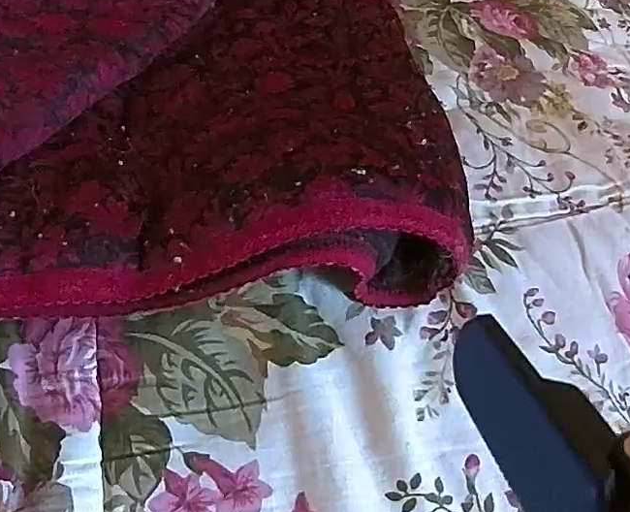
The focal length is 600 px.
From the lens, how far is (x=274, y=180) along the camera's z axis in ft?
0.662

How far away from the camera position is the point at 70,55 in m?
0.245

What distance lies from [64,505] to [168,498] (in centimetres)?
3.3

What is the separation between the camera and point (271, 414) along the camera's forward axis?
0.195m

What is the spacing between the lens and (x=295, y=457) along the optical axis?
0.187m

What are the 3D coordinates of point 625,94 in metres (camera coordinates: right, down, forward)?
(0.215, -0.098, 0.355)

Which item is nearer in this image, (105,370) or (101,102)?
(105,370)

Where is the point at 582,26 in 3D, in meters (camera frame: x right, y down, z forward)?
(0.217, -0.166, 0.408)

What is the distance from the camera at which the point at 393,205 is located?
19.8cm

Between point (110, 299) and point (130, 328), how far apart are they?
2.1 centimetres

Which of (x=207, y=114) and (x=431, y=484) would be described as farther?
(x=207, y=114)

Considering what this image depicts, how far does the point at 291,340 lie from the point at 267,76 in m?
0.118

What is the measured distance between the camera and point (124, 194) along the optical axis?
204 millimetres

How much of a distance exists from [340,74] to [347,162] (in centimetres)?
7.2

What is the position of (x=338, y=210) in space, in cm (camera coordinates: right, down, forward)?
(0.8, -1.4, 19.4)

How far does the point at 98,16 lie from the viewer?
272mm

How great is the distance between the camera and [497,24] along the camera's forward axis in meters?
0.385

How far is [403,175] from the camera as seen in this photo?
210mm

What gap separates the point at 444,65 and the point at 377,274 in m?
0.174

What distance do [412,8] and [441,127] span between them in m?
0.175
